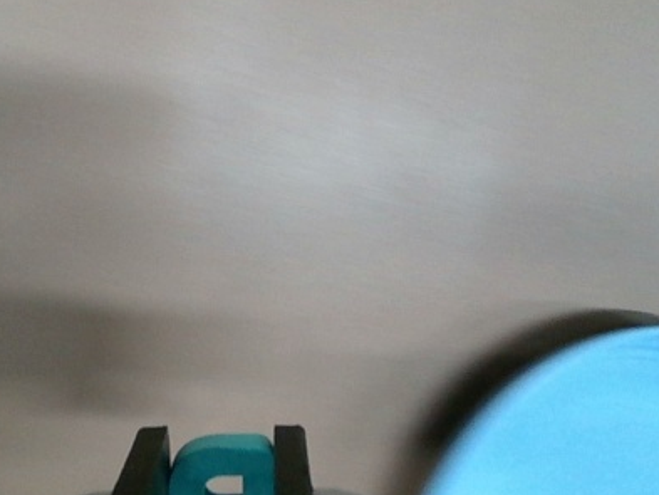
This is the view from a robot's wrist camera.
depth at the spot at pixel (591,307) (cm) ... 28.6
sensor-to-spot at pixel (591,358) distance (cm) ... 27.9
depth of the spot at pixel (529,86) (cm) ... 26.2
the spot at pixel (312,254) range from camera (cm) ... 25.0
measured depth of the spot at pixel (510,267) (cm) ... 27.3
